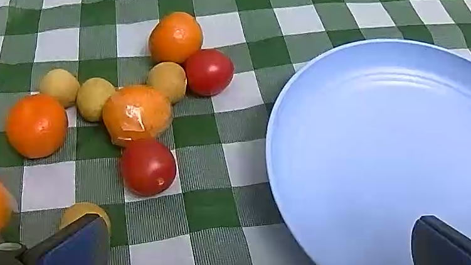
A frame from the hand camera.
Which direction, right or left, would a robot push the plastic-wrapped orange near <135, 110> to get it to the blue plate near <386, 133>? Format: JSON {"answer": "right"}
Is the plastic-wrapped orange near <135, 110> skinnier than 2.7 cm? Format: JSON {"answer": false}
